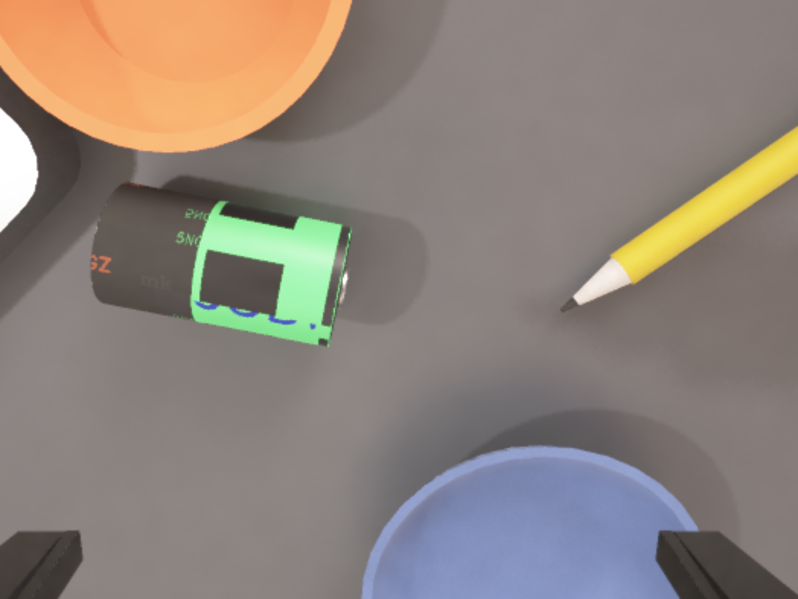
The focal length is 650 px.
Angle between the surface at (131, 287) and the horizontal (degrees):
22
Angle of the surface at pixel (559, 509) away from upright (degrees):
90
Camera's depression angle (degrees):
72
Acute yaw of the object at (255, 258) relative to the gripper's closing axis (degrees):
11
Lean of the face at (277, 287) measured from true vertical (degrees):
84
